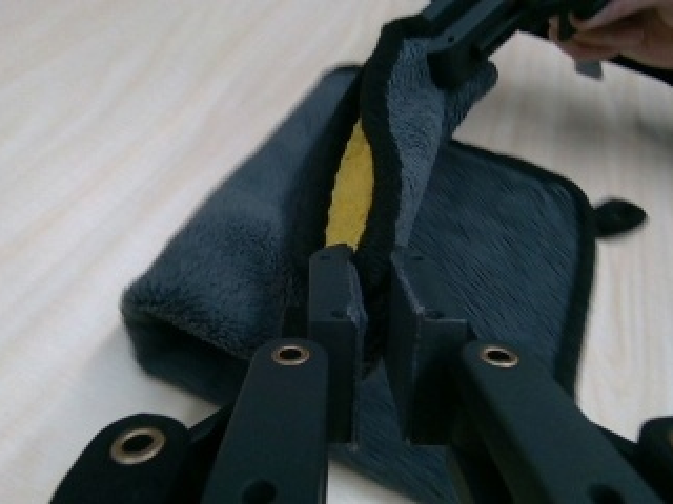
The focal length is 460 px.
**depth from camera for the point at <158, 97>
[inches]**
Maybe 10.0 inches.

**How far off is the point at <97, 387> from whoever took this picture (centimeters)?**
Its depth is about 15.3 centimeters.

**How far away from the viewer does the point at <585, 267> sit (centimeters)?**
22.7 centimeters, roughly.

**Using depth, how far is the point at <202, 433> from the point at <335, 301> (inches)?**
Somewhere around 1.3 inches.

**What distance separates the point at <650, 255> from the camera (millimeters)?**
Approximately 246 millimeters.

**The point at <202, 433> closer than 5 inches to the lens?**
Yes.

